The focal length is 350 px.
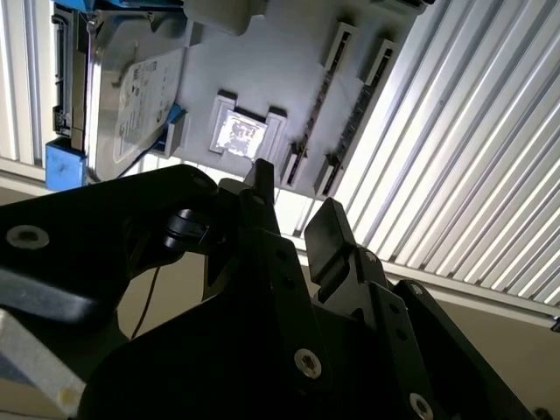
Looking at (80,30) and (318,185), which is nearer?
(80,30)

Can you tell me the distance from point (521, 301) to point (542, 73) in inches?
11.39

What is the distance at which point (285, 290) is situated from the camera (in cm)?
7.6

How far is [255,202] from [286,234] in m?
0.281

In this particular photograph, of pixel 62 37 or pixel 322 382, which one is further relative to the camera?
pixel 62 37

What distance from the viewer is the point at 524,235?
388mm

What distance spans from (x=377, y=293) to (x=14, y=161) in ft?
1.289

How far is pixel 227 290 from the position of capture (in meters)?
0.085

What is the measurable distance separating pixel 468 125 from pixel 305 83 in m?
0.160

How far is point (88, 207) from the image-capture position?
7.9 cm

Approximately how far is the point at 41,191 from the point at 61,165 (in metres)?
0.230

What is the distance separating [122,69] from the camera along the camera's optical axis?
0.181 meters

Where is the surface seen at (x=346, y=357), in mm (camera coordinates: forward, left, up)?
(78, -15, -34)

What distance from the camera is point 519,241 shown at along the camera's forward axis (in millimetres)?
392

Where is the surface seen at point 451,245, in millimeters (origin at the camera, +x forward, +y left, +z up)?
(395, -197, -41)

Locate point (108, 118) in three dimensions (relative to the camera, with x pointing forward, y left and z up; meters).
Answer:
(0.183, 0.091, 0.048)

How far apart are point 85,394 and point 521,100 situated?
14.99 inches

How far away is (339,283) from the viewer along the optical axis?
0.116 m

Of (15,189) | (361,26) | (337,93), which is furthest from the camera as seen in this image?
(15,189)

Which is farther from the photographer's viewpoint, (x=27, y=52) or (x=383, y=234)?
(x=383, y=234)

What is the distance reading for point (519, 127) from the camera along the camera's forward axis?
0.324 m

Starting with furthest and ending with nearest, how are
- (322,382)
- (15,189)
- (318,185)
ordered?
1. (15,189)
2. (318,185)
3. (322,382)

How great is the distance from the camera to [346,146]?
312 millimetres
